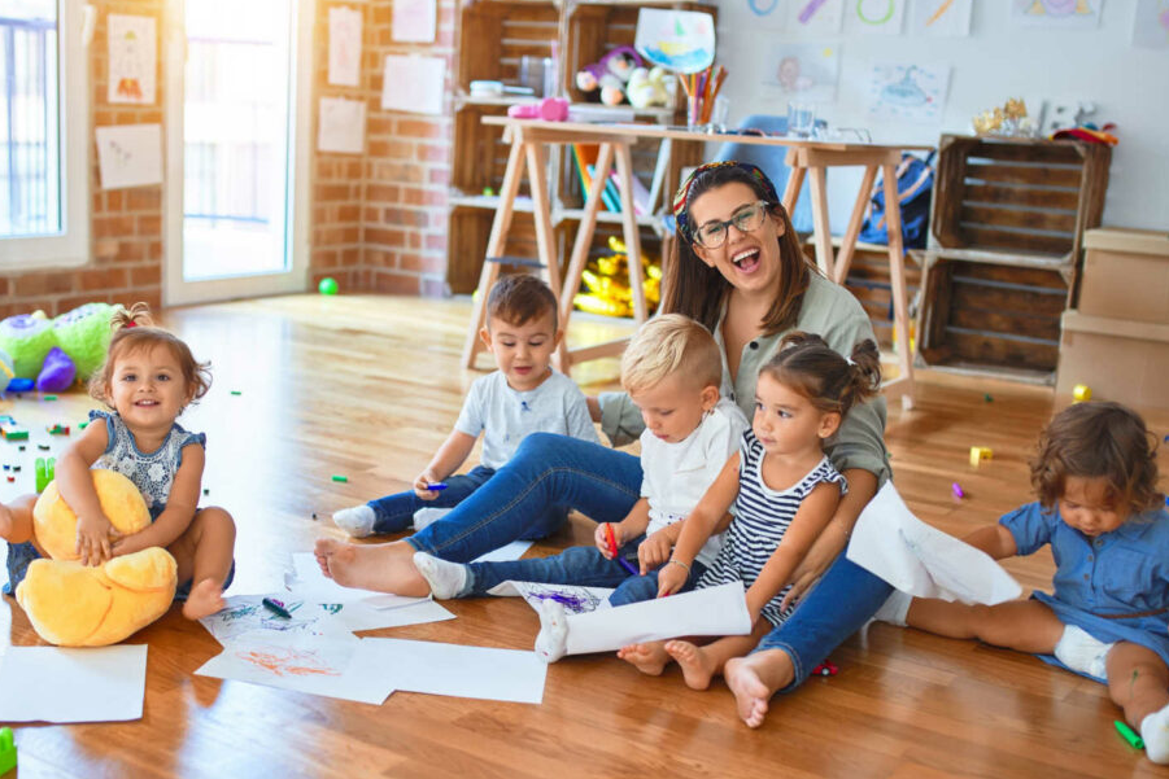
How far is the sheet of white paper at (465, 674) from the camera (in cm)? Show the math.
Endpoints: (363, 660), (546, 678)
Actual size ≈ 24.7 cm
Size in the image = √((546 − 363)² + (678 − 660)²) = 184 px
Focal length ≈ 1330 px
Distance from the camera = focal length × actual size / size in the image = 1330 × 24.7 / 184 = 178.5 cm
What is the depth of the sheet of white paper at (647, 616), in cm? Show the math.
Endpoints: (569, 629), (747, 608)
Actual size ≈ 24.8 cm
Size in the image = √((747 − 569)² + (629 − 608)²) = 179 px
Distance from the camera = focal length × actual size / size in the image = 1330 × 24.8 / 179 = 184.3 cm
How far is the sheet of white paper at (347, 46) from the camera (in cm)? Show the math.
Endpoints: (346, 6), (345, 86)
Actual size ≈ 32.4 cm
Size in the image = √((346 − 345)² + (86 − 6)²) = 80 px
Distance from the camera = focal length × actual size / size in the image = 1330 × 32.4 / 80 = 538.6 cm
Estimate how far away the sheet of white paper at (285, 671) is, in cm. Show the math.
Endpoints: (208, 661), (394, 690)
Actual size ≈ 25.1 cm
Size in the image = √((394 − 208)² + (690 − 661)²) = 188 px
Distance from the camera = focal length × actual size / size in the image = 1330 × 25.1 / 188 = 177.6 cm
